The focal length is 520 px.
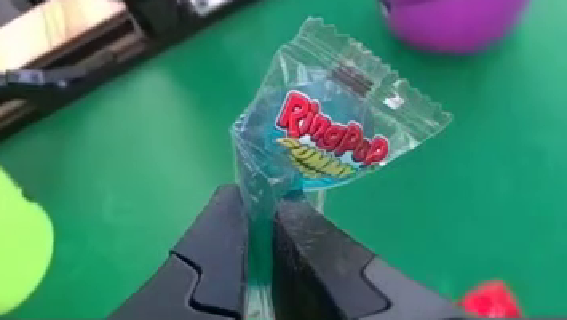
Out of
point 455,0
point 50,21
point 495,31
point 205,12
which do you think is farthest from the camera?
point 50,21

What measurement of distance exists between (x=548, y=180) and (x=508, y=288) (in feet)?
0.280

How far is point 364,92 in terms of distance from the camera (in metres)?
0.101

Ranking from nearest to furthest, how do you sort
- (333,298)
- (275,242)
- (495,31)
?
(333,298)
(275,242)
(495,31)

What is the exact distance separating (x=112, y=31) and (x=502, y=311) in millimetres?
447

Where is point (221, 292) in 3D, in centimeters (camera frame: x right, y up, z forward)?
(-0.8, -1.6, 6.5)

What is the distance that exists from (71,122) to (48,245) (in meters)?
0.138

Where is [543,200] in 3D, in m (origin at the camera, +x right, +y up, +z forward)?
(0.179, -0.028, 0.385)

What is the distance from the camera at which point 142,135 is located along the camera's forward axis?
1.611 ft

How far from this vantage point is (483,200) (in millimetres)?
394

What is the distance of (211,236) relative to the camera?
0.267 ft

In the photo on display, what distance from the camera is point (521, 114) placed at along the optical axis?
41.9 cm

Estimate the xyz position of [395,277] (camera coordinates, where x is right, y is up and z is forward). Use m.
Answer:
(0.014, -0.015, 0.071)

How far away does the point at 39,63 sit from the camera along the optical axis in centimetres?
55.4

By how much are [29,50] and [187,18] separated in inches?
8.59

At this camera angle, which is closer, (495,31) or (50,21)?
(495,31)

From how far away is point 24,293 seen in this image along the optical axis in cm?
43.1

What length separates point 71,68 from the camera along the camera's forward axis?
0.518 meters

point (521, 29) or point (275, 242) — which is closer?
point (275, 242)

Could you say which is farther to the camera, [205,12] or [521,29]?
[205,12]

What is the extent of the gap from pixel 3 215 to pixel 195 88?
0.211 meters

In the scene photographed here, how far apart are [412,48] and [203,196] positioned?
224 millimetres

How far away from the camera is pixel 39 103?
51.3cm
